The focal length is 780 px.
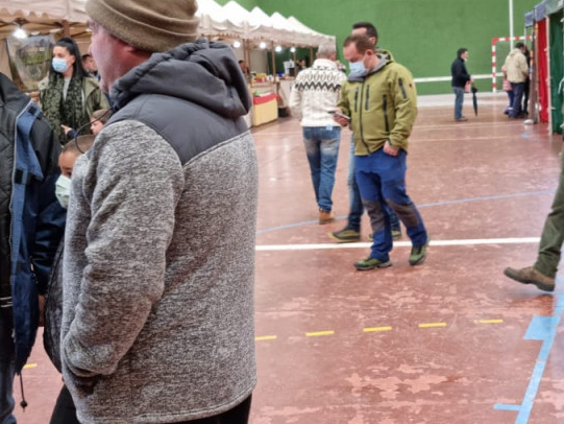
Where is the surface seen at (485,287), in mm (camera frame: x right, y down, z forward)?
(1359, 505, 5093)

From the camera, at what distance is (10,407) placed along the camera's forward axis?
97.3 inches

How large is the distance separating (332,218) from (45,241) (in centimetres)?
548

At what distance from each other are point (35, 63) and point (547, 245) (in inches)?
353

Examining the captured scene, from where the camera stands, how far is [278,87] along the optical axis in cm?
2131

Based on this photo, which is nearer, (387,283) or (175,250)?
(175,250)

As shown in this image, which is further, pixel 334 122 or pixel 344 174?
pixel 344 174

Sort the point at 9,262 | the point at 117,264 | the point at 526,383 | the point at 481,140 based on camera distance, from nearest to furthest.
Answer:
the point at 117,264 < the point at 9,262 < the point at 526,383 < the point at 481,140

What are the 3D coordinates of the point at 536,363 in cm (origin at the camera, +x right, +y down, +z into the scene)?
(126, 75, 377)

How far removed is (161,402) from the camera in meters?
1.56

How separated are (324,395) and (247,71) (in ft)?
57.7

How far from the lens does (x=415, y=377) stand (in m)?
3.74

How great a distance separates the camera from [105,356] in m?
1.53

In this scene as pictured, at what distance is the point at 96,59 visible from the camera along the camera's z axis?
68.1 inches

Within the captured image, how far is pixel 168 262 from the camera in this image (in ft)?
5.15

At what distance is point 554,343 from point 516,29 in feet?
68.4

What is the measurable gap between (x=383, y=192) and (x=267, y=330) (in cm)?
156

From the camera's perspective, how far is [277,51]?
2501 cm

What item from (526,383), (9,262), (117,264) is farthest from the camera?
(526,383)

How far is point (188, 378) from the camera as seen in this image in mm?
1575

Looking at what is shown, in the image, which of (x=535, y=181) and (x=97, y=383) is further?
(x=535, y=181)

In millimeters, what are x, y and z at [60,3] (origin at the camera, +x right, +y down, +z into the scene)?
(-2426, -2294, 8763)

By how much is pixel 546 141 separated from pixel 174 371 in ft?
39.9
